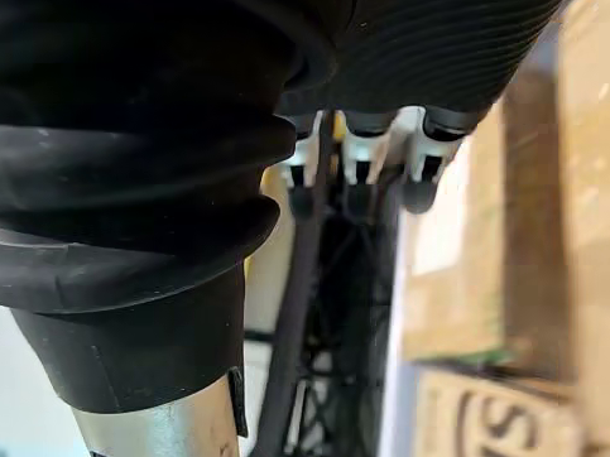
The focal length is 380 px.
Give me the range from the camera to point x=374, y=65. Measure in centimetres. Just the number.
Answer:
8.2
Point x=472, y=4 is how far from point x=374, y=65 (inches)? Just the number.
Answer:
0.8
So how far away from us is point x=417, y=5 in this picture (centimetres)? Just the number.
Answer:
6.6
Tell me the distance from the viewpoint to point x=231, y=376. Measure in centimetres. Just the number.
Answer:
8.5
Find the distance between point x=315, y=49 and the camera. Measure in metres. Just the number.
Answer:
0.063
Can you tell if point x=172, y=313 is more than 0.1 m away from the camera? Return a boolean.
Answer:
false
